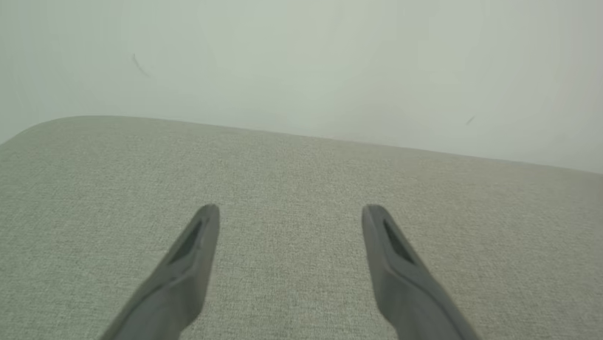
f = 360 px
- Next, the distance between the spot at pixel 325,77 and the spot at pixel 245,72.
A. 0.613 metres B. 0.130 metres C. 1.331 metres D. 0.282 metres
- B.
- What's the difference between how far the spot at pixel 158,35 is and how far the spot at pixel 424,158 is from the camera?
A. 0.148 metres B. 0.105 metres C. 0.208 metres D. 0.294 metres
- B.
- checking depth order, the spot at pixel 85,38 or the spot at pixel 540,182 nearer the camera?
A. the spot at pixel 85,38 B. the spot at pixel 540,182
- B.
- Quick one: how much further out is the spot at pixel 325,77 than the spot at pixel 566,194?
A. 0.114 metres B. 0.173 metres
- B.
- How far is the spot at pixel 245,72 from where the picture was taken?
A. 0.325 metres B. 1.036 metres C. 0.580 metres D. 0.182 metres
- C.
